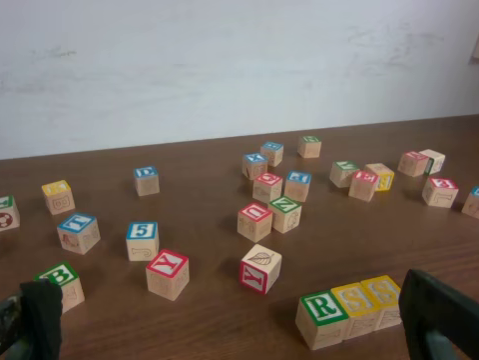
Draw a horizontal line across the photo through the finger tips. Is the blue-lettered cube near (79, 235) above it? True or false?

true

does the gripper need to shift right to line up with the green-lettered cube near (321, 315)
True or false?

true

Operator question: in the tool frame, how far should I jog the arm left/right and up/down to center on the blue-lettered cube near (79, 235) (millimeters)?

151 millimeters left; 132 millimeters down

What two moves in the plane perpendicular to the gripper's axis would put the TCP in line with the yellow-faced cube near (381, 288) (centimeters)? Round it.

14 centimeters right; 14 centimeters down

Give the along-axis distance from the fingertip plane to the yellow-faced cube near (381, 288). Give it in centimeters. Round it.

around 14 centimeters

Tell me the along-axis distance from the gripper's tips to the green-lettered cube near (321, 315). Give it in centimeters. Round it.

around 12 centimeters

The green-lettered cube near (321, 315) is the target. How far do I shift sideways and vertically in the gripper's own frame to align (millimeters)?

82 millimeters right; 140 millimeters down

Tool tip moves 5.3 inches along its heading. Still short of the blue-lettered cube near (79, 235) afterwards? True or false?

true

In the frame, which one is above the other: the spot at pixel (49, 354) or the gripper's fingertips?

the gripper's fingertips

